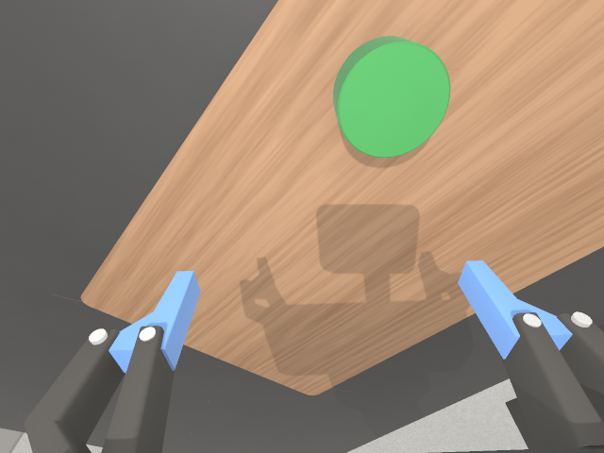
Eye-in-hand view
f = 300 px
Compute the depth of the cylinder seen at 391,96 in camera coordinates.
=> Close to 146mm.
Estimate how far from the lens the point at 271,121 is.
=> I'd estimate 179mm.
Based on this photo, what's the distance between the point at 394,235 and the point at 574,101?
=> Around 130mm, point to point.
